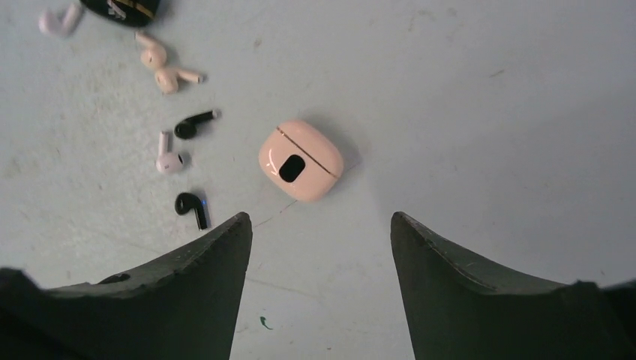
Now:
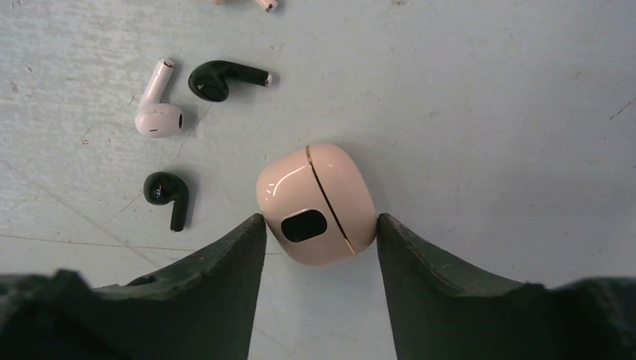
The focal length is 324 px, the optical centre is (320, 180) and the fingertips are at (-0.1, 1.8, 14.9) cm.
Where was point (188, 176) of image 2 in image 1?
[197, 191]
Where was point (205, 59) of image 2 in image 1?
[182, 122]
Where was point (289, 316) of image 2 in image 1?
[302, 265]
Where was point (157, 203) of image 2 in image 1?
[183, 213]
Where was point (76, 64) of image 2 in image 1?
[125, 159]
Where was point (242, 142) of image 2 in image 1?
[217, 155]
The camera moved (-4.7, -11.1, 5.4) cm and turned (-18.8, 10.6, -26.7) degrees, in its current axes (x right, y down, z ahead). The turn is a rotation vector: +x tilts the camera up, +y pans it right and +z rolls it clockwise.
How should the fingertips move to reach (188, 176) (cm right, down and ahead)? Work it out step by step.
Match in image 1: (197, 191)
Lens distortion: small
Without the rotation = (197, 191) rotated by (18.8, -10.6, 26.7) degrees = (148, -3)
Parallax in y = -3 - 176 = -179 px
Pixels from centre = -3 - 180 = -183 px
Depth = (focal length * move down - pixels from centre * move ahead) / parallax = (324 * (-11.1) - (-183) * 5.4) / (-179) = (-3596.4 - (-988.2)) / (-179) = -2608.2 / (-179) = 14.6 cm
Right of the camera = (x - centre x) * depth / focal length = (188 - 320) * 14.6 / 324 = -5.9 cm
Down from the camera = (y - centre y) * depth / focal length = (176 - 180) * 14.6 / 324 = -0.2 cm
From the fingertips = (right, down, depth) - fingertips = (-5.9, -0.2, 14.6) - (-0.1, 1.8, 14.9) = (-5.8, -2.0, -0.3) cm
Between the fingers? no
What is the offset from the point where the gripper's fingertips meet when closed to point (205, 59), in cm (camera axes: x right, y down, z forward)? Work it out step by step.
Match in image 1: (182, 122)
Lens distortion: small
Without the rotation = (182, 122) rotated by (18.8, -10.6, 26.7) degrees = (157, -102)
Parallax in y = -102 - 59 = -161 px
Pixels from centre = -102 - 180 = -282 px
Depth = (focal length * move down - pixels from centre * move ahead) / parallax = (324 * (-11.1) - (-282) * 5.4) / (-161) = (-3596.4 - (-1522.8)) / (-161) = -2073.6 / (-161) = 12.9 cm
Right of the camera = (x - centre x) * depth / focal length = (205 - 320) * 12.9 / 324 = -4.6 cm
Down from the camera = (y - centre y) * depth / focal length = (59 - 180) * 12.9 / 324 = -4.8 cm
From the fingertips = (right, down, depth) - fingertips = (-4.6, -4.8, 12.9) - (-0.1, 1.8, 14.9) = (-4.5, -6.6, -2.0) cm
Between the fingers? no
